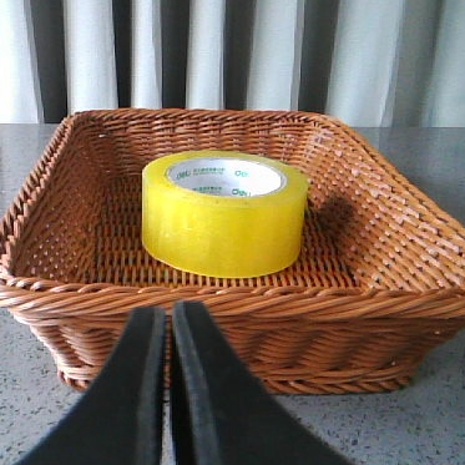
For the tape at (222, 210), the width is 10.4 centimeters.
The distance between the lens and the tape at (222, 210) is 35.8 centimeters.
